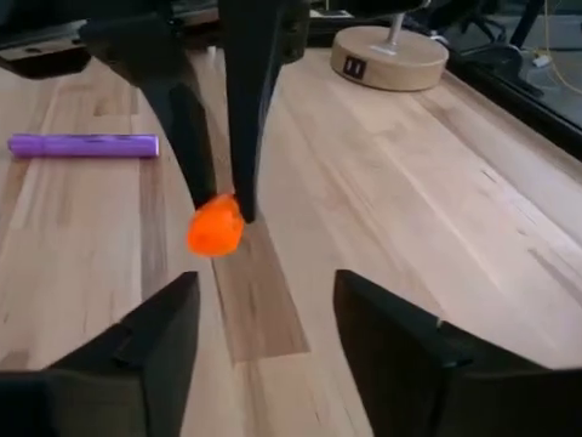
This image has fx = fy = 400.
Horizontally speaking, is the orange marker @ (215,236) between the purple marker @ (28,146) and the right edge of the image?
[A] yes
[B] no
[A]
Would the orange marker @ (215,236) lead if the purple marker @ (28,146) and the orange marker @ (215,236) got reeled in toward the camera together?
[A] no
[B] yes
[B]
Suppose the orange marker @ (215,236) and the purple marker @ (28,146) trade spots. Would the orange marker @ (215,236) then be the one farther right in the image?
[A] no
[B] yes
[A]
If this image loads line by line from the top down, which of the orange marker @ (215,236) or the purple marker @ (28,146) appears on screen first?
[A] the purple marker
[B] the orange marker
[A]
